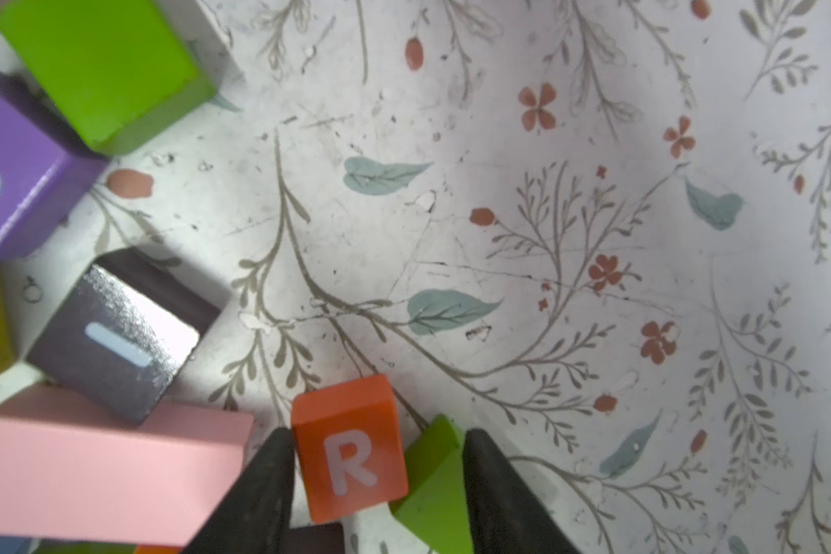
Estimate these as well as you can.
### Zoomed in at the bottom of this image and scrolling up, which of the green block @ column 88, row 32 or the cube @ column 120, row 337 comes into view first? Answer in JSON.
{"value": "the cube"}

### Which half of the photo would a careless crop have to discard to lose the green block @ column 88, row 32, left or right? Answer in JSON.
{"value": "left"}

